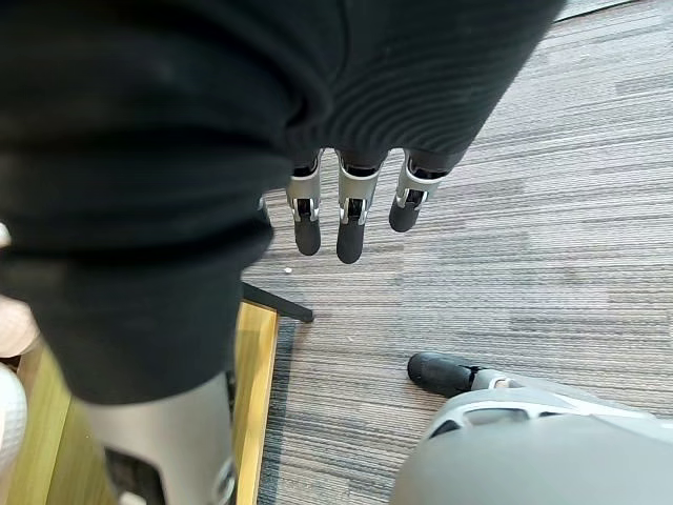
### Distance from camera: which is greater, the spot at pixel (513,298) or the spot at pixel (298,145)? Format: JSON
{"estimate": "spot at pixel (513,298)"}

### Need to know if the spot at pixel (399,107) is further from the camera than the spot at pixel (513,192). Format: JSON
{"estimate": false}

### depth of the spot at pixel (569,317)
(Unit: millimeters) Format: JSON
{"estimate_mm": 490}

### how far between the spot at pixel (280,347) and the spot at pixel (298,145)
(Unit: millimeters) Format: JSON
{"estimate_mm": 636}

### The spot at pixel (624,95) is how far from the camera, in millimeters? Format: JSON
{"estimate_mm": 545}

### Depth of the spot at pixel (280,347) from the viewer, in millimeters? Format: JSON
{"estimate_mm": 667}

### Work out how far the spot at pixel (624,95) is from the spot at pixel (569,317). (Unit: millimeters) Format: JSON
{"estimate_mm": 406}

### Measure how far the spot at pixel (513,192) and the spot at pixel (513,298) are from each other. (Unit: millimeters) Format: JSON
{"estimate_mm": 194}

